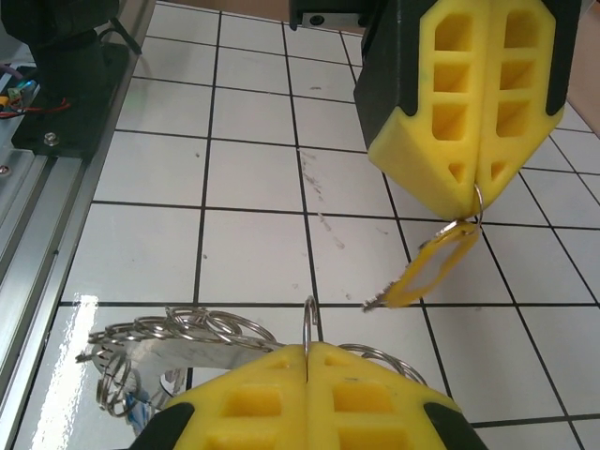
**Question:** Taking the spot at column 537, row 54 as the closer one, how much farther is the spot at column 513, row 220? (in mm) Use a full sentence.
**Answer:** The distance from the camera to the spot at column 513, row 220 exceeds that to the spot at column 537, row 54 by 326 mm.

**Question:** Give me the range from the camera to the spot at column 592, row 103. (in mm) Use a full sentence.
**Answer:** The estimated depth of the spot at column 592, row 103 from the camera is 640 mm.

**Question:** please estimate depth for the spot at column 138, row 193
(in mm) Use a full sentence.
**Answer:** In camera coordinates, the spot at column 138, row 193 has a depth of 347 mm.

